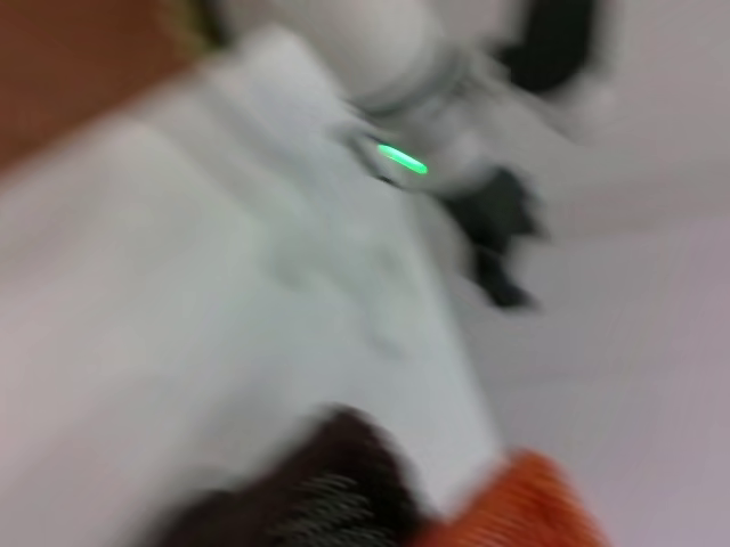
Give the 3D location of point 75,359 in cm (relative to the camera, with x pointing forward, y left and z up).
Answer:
(29.1, 12.4, -3.5)

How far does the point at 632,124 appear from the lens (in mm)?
696

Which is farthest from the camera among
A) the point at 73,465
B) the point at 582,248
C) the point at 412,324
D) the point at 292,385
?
the point at 582,248

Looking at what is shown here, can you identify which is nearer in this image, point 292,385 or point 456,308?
point 292,385

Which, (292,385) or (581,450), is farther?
(581,450)

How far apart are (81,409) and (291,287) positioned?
176mm

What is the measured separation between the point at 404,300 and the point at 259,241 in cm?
20.8

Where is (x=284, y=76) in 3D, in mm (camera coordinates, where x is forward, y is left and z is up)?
(479, 61, 137)

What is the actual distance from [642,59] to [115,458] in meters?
0.574

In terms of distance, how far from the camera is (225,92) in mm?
416

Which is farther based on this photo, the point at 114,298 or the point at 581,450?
the point at 581,450

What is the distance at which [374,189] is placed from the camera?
58.1cm

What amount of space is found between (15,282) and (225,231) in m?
0.135

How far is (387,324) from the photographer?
561 millimetres

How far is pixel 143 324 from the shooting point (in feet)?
1.073

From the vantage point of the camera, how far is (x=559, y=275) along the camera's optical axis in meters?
0.792

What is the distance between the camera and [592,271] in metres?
0.779

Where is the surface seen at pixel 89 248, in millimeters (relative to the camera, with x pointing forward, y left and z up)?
(306, 124, 11)

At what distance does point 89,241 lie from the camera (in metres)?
0.306

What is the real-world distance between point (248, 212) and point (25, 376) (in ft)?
0.574

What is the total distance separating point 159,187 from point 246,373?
0.114 m

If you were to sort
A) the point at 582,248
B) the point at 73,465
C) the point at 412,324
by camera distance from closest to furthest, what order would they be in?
the point at 73,465 → the point at 412,324 → the point at 582,248

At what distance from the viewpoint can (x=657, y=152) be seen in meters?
0.712
